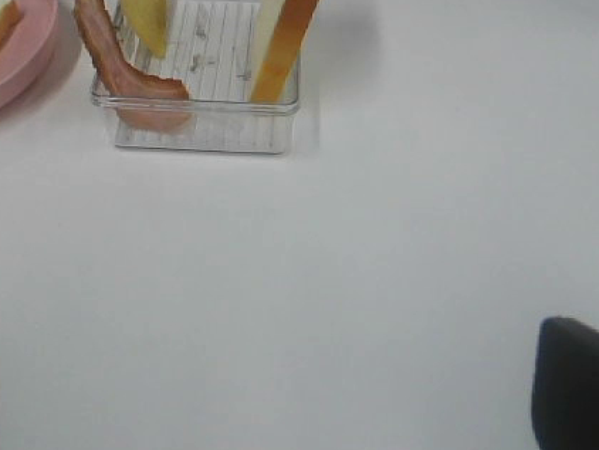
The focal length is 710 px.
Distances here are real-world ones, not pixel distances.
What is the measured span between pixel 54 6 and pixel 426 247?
0.324 metres

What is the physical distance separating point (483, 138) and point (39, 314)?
0.311 metres

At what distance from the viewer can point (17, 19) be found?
540mm

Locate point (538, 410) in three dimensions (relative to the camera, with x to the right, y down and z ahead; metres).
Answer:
(0.039, 0.031, 0.122)

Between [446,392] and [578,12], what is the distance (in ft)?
1.206

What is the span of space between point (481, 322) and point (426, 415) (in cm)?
6.7

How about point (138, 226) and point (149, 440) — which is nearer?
point (149, 440)

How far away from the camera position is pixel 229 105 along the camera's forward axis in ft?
1.438

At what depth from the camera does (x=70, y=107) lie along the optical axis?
0.495 m

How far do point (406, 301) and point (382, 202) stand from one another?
0.074m

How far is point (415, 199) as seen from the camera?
46.0cm

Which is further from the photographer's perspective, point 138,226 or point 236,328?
point 138,226

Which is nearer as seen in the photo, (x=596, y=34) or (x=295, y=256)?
(x=295, y=256)

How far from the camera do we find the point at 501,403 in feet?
1.244

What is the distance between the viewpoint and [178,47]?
0.540 meters

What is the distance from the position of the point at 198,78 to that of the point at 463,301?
0.250 metres

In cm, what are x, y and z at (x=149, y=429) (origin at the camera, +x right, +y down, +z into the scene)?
(-7.5, 10.2, 35.7)

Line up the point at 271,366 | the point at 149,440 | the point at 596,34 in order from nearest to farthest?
the point at 149,440
the point at 271,366
the point at 596,34

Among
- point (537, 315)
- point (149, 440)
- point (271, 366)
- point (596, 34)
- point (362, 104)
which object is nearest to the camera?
point (149, 440)

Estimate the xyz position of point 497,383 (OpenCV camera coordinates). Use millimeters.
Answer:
(103, 83, 386)

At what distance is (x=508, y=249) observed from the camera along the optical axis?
440 mm

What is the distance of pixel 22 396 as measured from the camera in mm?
364

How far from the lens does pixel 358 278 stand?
16.55 inches
